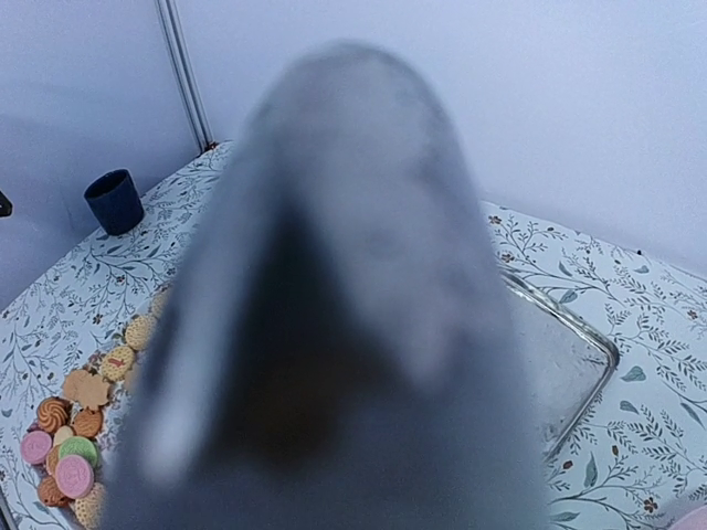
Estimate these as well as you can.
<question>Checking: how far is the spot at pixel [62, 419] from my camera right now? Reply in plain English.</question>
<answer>The camera depth at the spot at pixel [62, 419] is 30 centimetres.</answer>
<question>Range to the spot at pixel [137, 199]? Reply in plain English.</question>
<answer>In this image, the depth of the spot at pixel [137, 199] is roughly 57 centimetres.</answer>
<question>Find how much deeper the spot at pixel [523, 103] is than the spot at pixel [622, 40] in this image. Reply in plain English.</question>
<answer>Behind the spot at pixel [622, 40], at a greater camera distance, sits the spot at pixel [523, 103], by 12 centimetres.</answer>
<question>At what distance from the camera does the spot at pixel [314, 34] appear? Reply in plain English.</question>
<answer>From the viewpoint of this photo, the spot at pixel [314, 34] is 51 centimetres away.</answer>
